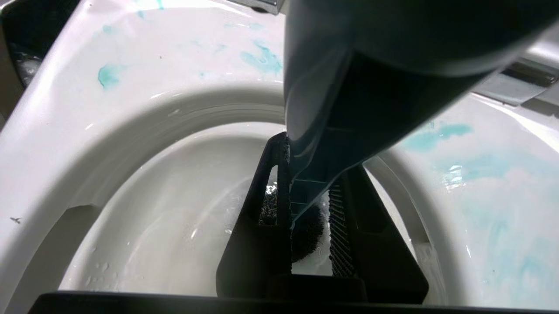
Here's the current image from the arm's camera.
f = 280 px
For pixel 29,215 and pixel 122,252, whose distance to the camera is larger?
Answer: pixel 122,252
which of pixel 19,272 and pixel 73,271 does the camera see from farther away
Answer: pixel 73,271
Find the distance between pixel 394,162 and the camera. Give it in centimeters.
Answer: 19.0 cm
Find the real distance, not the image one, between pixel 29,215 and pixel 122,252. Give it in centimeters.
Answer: 9.1 cm
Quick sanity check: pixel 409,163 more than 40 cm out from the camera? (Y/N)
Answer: N
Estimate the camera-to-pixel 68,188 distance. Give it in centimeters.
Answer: 19.2 cm
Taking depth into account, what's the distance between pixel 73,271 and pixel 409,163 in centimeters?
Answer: 27.4 cm
